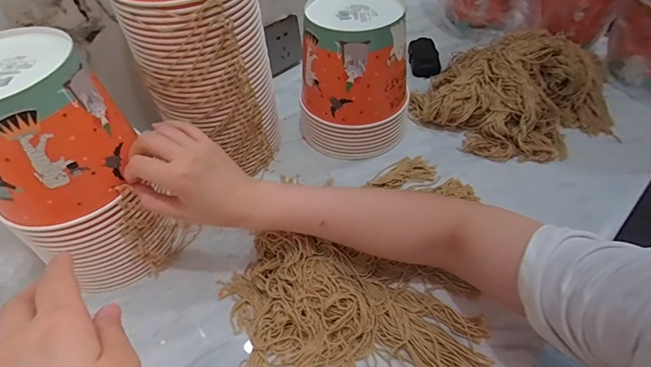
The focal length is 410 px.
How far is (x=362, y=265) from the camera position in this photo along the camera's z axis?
18.74 inches

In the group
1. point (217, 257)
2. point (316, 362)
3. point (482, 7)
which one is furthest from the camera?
point (482, 7)

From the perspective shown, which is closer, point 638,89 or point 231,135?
point 231,135

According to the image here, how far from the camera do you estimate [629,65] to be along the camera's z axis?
66.5cm

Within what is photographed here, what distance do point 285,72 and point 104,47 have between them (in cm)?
31.0

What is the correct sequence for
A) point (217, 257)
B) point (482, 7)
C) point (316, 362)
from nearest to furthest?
point (316, 362) < point (217, 257) < point (482, 7)

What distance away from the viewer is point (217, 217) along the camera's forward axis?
1.343 ft

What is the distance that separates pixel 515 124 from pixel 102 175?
54.4cm

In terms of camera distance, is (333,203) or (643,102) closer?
(333,203)

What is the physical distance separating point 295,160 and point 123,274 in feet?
0.914

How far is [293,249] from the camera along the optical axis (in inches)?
18.28

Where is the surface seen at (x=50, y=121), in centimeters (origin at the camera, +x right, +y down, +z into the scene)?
(-23.5, -5.3, 34.4)

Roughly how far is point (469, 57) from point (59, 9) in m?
0.594

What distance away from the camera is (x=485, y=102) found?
0.619 metres

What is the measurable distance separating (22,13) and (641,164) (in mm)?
816

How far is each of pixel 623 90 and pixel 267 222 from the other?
64.1 cm

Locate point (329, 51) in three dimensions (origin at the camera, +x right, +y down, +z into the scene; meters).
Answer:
(0.004, -0.165, 0.505)

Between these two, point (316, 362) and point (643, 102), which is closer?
point (316, 362)

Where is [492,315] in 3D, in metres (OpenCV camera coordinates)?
(0.180, 0.142, 0.440)

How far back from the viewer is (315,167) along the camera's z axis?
1.983 ft

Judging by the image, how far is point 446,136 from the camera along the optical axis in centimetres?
64.2

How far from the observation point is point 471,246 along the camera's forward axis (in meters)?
0.394

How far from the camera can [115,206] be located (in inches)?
16.38
